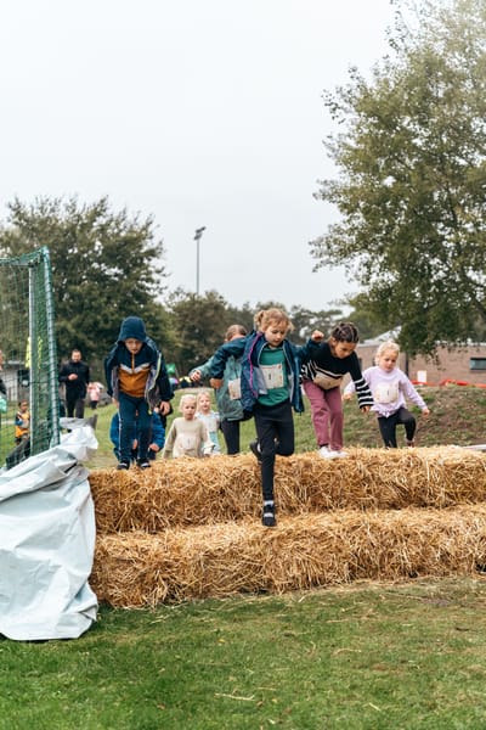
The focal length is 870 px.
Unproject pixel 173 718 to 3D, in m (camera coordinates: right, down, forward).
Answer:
(-0.33, 1.69, 4.14)

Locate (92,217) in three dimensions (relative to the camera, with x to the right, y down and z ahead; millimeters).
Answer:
(-8850, -8707, 51094)

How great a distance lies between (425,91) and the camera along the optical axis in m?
19.8

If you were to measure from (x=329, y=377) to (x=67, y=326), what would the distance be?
3985 centimetres

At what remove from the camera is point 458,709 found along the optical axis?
411 cm

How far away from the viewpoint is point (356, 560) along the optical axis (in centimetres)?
692

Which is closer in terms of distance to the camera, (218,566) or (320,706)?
(320,706)

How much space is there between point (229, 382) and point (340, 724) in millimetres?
4735

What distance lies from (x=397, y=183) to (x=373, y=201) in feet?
2.36

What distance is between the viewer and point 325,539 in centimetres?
689

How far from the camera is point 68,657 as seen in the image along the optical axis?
201 inches

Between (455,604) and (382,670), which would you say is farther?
(455,604)

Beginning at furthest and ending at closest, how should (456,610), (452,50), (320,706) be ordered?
1. (452,50)
2. (456,610)
3. (320,706)

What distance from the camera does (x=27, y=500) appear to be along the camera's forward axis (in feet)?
20.7

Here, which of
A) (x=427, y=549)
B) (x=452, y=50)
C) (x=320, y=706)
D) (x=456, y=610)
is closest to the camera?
(x=320, y=706)

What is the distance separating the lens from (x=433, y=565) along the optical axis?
7086mm

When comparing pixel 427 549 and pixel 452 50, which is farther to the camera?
pixel 452 50

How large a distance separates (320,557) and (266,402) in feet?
4.67

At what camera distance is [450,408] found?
20703 millimetres

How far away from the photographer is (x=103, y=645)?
5.34 metres

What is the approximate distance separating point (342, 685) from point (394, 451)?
3.81 metres

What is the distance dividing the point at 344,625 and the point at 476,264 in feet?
50.2

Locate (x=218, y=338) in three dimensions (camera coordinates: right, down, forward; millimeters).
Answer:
(-1703, -1786, 59219)
